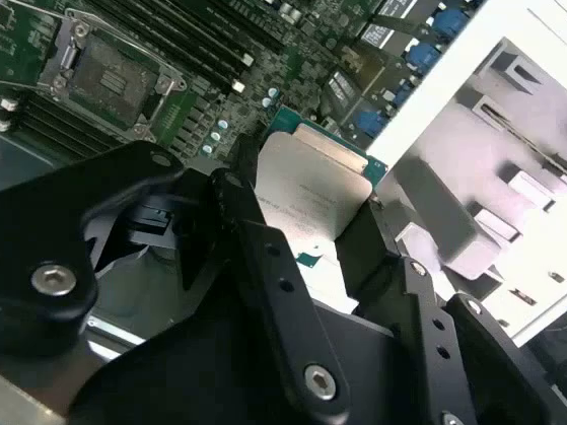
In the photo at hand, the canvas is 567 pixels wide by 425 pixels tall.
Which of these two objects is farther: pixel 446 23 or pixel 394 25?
pixel 394 25

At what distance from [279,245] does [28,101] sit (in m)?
0.335

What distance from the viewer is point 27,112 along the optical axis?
0.332 m

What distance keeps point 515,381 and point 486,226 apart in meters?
0.333

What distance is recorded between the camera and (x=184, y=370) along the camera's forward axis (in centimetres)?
6.3

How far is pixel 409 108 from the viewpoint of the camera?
0.187m

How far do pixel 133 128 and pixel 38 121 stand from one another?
82 millimetres

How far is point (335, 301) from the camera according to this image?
1.487 ft

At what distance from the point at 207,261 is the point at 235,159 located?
0.151 feet

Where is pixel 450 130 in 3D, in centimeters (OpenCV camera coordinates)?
(15.0, -7.4, 35.8)

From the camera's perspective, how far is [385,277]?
0.399ft

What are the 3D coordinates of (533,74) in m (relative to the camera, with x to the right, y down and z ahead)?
(0.200, -0.111, 0.319)

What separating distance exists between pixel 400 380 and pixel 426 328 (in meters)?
0.015

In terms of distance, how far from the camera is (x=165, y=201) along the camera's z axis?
0.332 ft

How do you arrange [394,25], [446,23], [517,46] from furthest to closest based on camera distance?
[517,46]
[394,25]
[446,23]

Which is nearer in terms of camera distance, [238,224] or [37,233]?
[37,233]

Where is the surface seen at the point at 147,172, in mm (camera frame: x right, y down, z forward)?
(-33, -10, 96)

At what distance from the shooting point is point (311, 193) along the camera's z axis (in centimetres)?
14.4

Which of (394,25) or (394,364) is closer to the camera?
(394,364)

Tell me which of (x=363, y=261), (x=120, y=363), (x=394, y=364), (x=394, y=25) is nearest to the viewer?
(x=120, y=363)

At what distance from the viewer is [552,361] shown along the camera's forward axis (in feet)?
4.744

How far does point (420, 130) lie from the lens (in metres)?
0.192

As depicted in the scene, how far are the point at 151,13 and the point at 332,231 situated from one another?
248 millimetres
